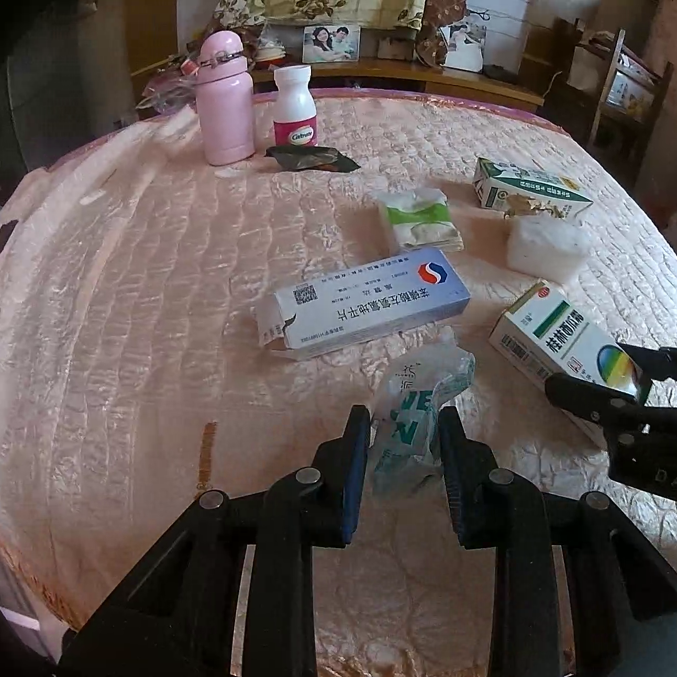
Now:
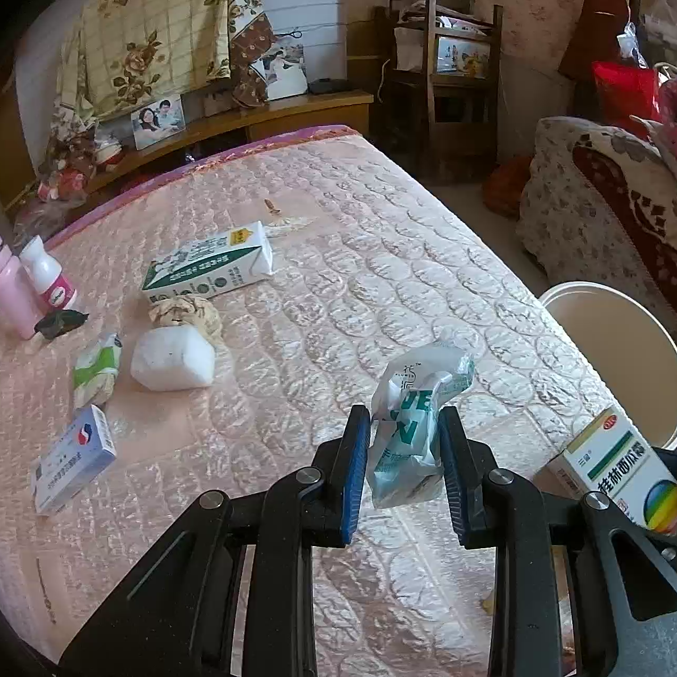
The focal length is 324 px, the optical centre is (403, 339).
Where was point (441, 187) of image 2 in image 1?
hidden
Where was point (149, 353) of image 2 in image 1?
[549, 233]
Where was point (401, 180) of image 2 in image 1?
[626, 197]
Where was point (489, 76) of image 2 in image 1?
[645, 121]
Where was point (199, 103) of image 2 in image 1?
[373, 43]
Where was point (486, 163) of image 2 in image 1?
hidden
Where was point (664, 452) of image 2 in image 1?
moved
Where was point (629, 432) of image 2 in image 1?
moved
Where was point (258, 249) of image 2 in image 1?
[590, 203]
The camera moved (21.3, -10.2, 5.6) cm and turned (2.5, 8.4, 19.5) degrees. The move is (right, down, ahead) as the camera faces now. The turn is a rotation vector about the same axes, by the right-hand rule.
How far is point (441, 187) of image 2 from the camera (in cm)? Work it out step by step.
In image 1: hidden, so can't triangulate
Depth by eye ≈ 131.1 cm
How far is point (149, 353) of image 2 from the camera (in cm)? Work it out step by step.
In image 1: (549, 233)
Lens distortion: too large to triangulate
Depth by eye ≈ 16.5 cm
